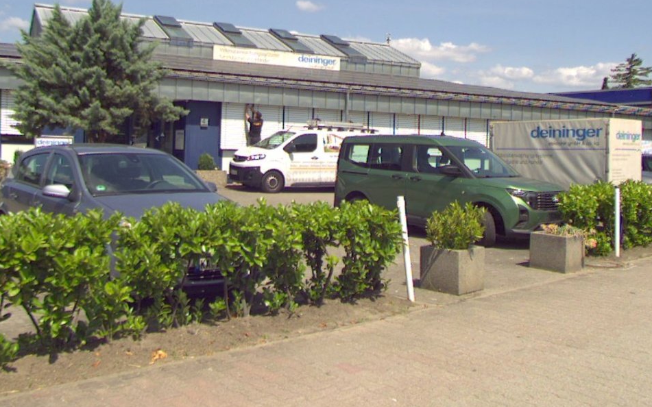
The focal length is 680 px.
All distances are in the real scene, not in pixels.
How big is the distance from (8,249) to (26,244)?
105 millimetres

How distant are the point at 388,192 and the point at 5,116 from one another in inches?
367

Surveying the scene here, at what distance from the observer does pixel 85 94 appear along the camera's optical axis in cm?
1419

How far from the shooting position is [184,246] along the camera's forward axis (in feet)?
16.2

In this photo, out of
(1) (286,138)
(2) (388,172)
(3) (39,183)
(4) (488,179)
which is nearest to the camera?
(3) (39,183)

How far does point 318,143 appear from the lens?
20.2 metres

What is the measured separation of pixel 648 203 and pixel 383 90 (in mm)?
13994

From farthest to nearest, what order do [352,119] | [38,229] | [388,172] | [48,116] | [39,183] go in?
[352,119] → [48,116] → [388,172] → [39,183] → [38,229]

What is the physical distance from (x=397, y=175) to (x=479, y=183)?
1.65 meters

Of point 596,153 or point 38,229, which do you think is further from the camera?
point 596,153

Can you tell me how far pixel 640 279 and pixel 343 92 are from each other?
16236 millimetres

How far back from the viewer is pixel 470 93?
2644cm

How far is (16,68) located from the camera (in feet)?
50.7

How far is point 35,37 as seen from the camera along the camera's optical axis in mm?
15212

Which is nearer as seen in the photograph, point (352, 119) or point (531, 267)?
point (531, 267)

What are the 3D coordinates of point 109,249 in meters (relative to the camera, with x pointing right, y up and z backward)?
(-1.53, -0.32, -4.75)

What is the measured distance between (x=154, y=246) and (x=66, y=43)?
447 inches

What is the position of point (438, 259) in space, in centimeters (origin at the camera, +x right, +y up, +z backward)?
(118, -57, -739)

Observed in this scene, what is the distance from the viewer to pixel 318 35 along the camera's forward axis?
3530 centimetres

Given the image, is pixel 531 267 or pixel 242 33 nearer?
pixel 531 267

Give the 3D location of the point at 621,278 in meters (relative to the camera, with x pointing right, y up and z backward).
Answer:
(3.41, -0.82, -8.26)

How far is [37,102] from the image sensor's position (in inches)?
577

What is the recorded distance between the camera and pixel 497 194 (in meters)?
10.8
